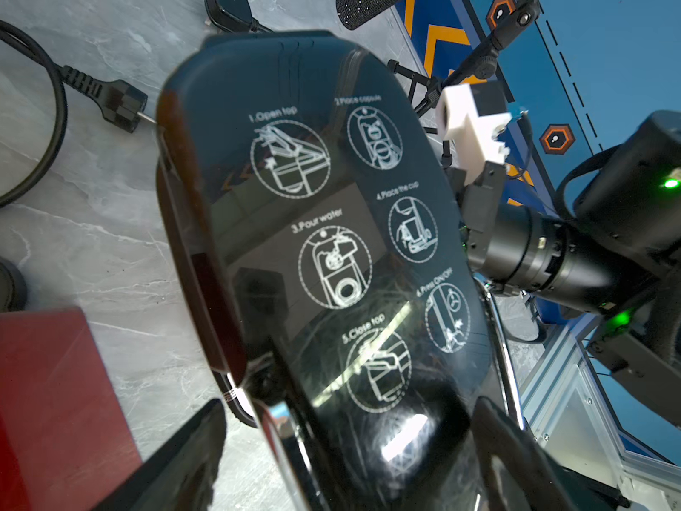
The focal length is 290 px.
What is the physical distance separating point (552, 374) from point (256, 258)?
2.017 ft

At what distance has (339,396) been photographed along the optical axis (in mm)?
80

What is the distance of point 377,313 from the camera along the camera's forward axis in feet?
0.293

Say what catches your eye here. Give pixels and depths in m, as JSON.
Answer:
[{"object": "black plug", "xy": [122, 101], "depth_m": 0.254}]

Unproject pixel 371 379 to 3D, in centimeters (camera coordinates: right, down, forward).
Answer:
(0.9, 3.4, 8.5)

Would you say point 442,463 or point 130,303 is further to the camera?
point 130,303

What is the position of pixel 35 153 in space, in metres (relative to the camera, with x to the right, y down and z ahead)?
(-0.256, -0.081, 0.249)

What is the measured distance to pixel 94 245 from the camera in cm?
25.6

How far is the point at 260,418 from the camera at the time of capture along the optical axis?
75 millimetres

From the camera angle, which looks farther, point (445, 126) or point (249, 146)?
point (445, 126)

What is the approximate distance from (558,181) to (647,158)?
1.203ft

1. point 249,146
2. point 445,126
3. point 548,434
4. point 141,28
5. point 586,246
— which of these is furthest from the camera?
point 548,434

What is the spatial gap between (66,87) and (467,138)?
1.160 feet

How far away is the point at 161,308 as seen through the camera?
0.882ft

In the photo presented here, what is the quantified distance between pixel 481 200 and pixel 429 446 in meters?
0.136

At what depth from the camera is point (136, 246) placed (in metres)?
0.268

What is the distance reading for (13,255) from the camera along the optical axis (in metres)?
0.233

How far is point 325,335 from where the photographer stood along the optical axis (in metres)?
0.081
